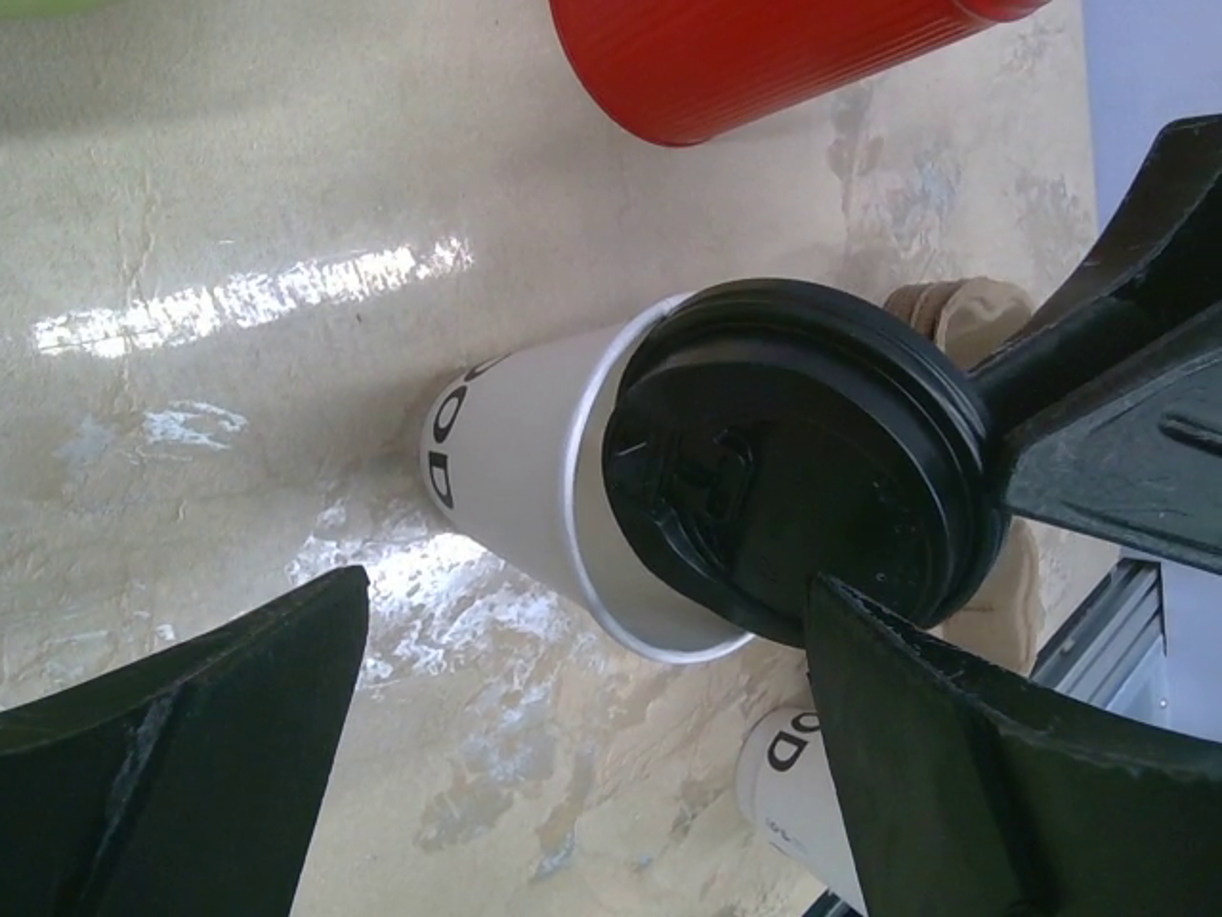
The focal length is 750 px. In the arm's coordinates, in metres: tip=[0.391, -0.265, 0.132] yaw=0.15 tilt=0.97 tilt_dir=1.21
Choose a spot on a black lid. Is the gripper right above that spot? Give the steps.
Black lid: at (795, 438)
Where the gripper would land: (547, 577)
Gap right in the picture ≈ 0.030 m
Gap up in the picture ≈ 0.029 m
Picture right, in the arm's axes = (cos(yaw), sin(yaw)) = (cos(0.15), sin(0.15)) = (0.989, 0.149)
Picture up, in the arm's axes = (-sin(yaw), cos(yaw)) = (-0.149, 0.989)
Move = gap right × picture right + gap up × picture up = 0.030 × (0.989, 0.149) + 0.029 × (-0.149, 0.989) = (0.025, 0.033) m
New position = tip + move = (0.391, -0.265) + (0.025, 0.033) = (0.416, -0.232) m
Length of the move = √(0.025² + 0.033²) = 0.041 m
Lined up (within 0.02 m)? 0.041 ≥ 0.02, so no
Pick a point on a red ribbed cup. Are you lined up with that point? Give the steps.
Red ribbed cup: at (680, 71)
Where the gripper would land: (547, 577)
Gap right in the picture ≈ 0.085 m
Gap up in the picture ≈ 0.153 m
Picture right, in the arm's axes = (cos(yaw), sin(yaw)) = (cos(0.15), sin(0.15)) = (0.989, 0.149)
Picture up, in the arm's axes = (-sin(yaw), cos(yaw)) = (-0.149, 0.989)
Move = gap right × picture right + gap up × picture up = 0.085 × (0.989, 0.149) + 0.153 × (-0.149, 0.989) = (0.061, 0.164) m
New position = tip + move = (0.391, -0.265) + (0.061, 0.164) = (0.452, -0.101) m
Length of the move = √(0.061² + 0.164²) = 0.175 m
Lined up (within 0.02 m)? 0.175 ≥ 0.02, so no
